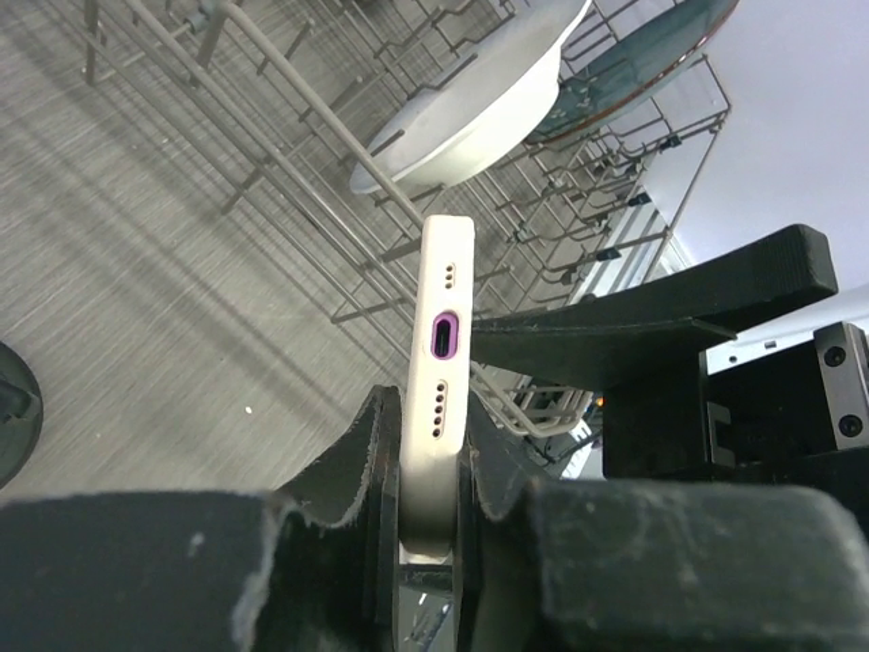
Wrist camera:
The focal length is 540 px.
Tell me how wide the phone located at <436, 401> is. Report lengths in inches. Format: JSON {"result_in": 0.4}
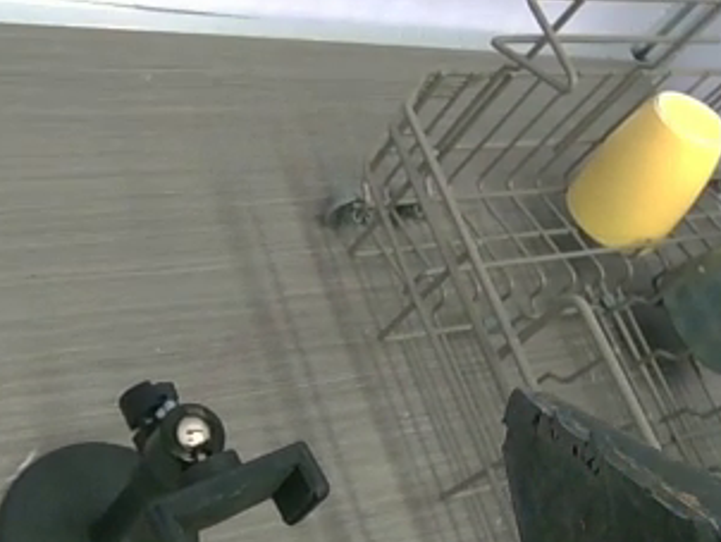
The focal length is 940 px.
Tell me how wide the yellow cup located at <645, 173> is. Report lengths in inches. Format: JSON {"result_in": 3.1}
